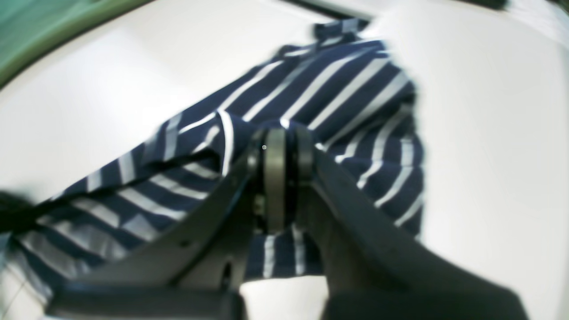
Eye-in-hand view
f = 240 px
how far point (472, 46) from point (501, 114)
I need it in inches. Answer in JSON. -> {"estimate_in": 5.5}
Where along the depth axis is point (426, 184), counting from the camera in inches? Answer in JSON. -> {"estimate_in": 9.9}
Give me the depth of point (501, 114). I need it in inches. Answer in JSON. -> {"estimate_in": 11.9}
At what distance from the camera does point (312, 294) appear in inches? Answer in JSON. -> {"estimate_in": 7.9}
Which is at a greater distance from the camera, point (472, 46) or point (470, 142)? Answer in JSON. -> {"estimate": "point (472, 46)"}
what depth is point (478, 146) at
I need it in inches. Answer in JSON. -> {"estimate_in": 10.9}
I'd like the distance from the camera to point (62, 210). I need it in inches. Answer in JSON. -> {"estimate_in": 9.2}
